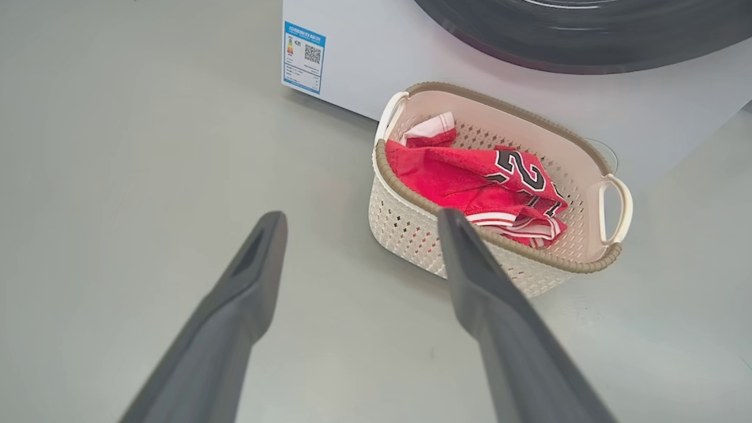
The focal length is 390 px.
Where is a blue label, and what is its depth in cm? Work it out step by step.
Location: (302, 56)
Opposite edges: (299, 90), (305, 28)
Apparent size = sqrt((305 - 299)^2 + (90 - 28)^2) = 62 px
True size: about 10.1 cm
Depth = focal length * true size / apparent size = 390 * 10.1 / 62 = 63.5 cm
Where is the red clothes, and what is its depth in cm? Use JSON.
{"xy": [461, 181], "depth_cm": 49.9}
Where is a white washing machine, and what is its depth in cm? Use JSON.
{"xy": [355, 12], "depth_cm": 51.2}
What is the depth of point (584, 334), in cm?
49.9
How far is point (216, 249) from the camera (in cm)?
44.5
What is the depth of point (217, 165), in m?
0.508
